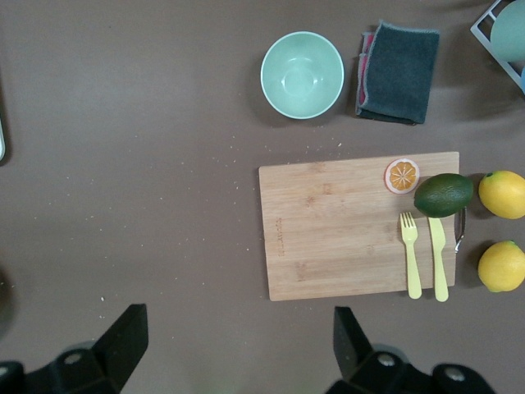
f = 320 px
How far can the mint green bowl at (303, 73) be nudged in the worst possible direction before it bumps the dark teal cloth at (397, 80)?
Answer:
3.2cm
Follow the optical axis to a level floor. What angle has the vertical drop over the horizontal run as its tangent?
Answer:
80 deg
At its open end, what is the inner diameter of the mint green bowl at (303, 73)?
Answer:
10.9cm
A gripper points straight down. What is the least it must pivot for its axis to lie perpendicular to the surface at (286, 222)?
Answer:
1 deg
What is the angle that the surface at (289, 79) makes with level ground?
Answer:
8 deg
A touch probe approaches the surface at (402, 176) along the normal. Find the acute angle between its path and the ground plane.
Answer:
89 deg
